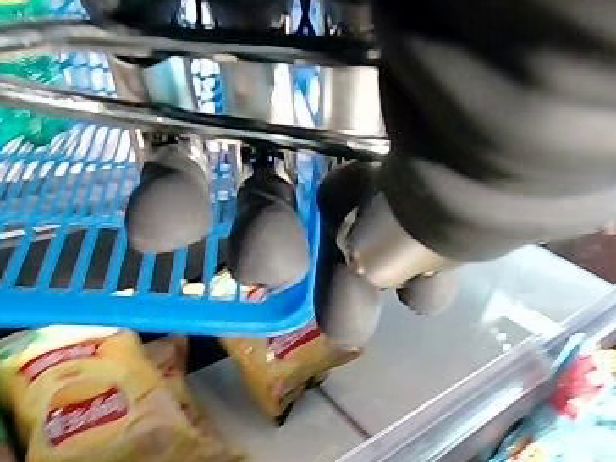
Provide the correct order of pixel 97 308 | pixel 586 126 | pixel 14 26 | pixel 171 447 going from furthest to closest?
pixel 171 447
pixel 97 308
pixel 14 26
pixel 586 126

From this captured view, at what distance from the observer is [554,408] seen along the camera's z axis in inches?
20.86

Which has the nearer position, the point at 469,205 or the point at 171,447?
the point at 469,205

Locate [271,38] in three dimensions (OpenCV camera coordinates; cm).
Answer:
(-0.7, -3.5, 10.1)

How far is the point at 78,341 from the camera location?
1.783ft

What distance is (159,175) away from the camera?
11.5cm

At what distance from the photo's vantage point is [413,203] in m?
0.079

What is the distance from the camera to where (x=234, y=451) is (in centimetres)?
64.3

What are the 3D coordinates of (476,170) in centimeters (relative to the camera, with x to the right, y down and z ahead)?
(2.0, -0.7, 6.8)

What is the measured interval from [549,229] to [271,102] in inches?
2.67

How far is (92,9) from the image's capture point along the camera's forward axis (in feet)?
0.309

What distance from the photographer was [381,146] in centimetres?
12.2

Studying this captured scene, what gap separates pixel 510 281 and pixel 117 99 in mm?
1131

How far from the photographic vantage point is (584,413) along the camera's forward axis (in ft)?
1.710

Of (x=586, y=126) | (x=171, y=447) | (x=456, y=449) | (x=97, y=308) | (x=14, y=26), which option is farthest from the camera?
(x=171, y=447)

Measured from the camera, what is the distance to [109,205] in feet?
0.982

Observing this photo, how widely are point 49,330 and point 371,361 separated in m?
0.525

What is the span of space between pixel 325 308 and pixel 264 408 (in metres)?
0.637

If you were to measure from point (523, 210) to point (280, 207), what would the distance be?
2.28 inches

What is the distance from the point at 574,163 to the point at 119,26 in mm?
78

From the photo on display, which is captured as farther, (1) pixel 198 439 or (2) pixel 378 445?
(1) pixel 198 439

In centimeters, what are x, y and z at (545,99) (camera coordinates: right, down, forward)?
(2.3, -1.3, 5.7)

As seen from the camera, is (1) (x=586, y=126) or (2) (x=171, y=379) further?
(2) (x=171, y=379)
